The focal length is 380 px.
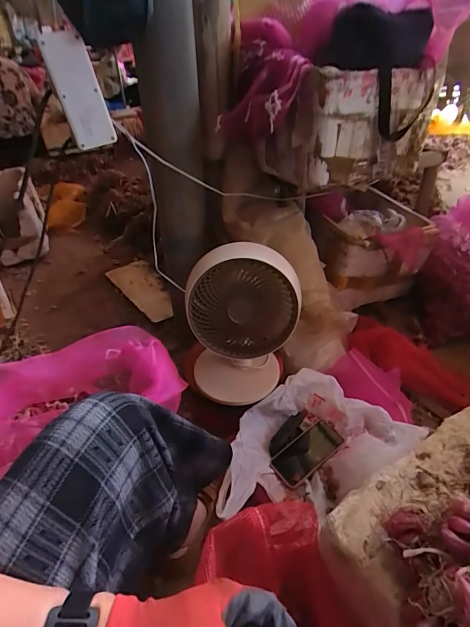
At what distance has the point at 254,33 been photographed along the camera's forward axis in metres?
0.90

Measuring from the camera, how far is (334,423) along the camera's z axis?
89.5 cm

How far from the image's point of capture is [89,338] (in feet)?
2.29

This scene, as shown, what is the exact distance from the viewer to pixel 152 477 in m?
0.42

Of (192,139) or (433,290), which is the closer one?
(192,139)

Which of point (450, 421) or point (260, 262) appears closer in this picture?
point (450, 421)

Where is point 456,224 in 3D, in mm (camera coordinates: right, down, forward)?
(805, -322, 1367)

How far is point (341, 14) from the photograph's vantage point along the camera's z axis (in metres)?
0.82

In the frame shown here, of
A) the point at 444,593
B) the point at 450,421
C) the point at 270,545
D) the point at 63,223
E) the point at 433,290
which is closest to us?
the point at 444,593

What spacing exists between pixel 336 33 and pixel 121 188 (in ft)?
4.63

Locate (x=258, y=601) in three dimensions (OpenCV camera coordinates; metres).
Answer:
(0.020, 0.247, 0.323)

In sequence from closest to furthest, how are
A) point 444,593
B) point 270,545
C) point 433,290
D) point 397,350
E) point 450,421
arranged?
point 444,593, point 270,545, point 450,421, point 397,350, point 433,290

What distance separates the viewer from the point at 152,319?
55.08 inches

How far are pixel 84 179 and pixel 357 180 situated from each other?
6.553 ft

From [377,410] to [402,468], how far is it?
325 millimetres

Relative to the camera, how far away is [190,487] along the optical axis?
612mm

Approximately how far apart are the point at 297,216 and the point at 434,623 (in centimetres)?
86.6

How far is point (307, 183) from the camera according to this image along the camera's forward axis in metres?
0.90

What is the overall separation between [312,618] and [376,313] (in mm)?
1000

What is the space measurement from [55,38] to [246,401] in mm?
796

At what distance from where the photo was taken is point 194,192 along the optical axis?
0.99m

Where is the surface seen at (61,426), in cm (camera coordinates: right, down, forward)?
(-18.3, 12.0, 39.8)

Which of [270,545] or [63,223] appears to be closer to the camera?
[270,545]
